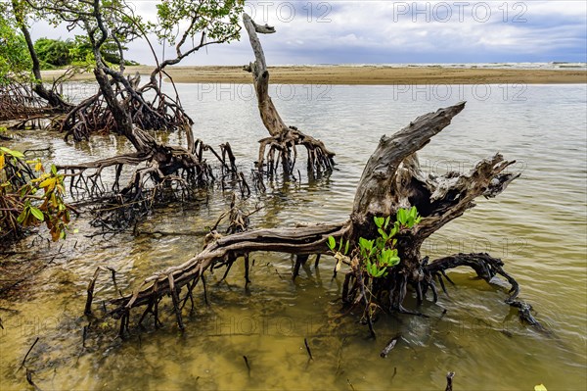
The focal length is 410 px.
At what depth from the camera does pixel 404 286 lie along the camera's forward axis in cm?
352

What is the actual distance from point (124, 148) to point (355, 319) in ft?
30.8

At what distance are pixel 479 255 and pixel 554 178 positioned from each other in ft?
16.0

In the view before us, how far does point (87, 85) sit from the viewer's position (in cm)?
3469

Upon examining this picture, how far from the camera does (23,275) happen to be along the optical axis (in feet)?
13.5

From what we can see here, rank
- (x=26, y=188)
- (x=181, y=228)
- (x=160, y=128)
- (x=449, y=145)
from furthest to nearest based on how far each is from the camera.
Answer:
(x=160, y=128)
(x=449, y=145)
(x=181, y=228)
(x=26, y=188)

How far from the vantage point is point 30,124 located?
14.6 m

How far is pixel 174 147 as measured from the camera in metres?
7.14

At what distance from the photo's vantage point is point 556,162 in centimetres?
871

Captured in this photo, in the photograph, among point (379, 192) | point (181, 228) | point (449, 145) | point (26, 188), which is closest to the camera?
point (379, 192)

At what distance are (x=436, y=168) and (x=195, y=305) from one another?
626 cm

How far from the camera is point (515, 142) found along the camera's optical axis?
35.1ft

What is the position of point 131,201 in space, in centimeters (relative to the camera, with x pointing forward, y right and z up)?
(594, -237, -9)

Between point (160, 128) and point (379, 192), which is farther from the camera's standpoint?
point (160, 128)

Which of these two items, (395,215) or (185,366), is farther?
(395,215)

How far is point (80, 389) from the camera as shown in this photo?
2.71m

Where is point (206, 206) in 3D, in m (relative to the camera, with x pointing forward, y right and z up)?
(6.53, -1.39, -0.17)

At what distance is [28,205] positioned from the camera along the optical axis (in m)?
3.63

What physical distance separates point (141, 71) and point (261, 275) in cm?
4897

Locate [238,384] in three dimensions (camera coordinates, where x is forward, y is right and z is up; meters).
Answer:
(2.77, -0.38, -1.29)

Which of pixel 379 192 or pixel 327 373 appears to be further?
pixel 379 192

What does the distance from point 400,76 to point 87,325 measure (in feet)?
117

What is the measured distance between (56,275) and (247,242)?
2.12m
